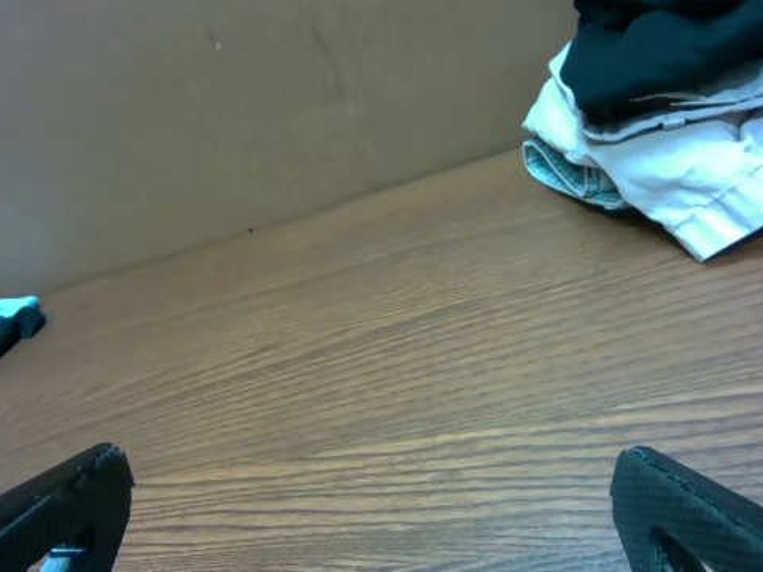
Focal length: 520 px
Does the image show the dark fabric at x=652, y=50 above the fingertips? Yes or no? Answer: Yes.
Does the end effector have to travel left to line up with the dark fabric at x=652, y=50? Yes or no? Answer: No.
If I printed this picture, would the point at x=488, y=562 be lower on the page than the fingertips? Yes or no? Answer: Yes.
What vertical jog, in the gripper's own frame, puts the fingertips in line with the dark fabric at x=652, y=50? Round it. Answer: Up by 7 cm.
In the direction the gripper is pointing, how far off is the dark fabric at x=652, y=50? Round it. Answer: 27 cm.
